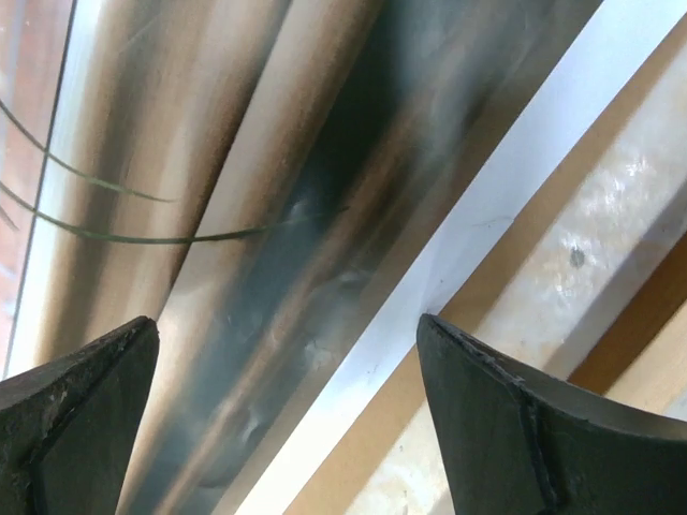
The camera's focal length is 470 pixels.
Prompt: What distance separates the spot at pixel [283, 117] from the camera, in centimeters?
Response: 14.1 cm

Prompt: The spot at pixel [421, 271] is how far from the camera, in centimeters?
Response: 15.0 cm

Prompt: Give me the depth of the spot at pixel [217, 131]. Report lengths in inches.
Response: 5.8 in

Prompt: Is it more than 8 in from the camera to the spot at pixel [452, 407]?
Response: No

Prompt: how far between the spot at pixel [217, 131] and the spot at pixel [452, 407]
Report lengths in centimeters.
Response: 10.7 cm

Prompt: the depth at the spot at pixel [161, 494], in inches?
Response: 8.4 in

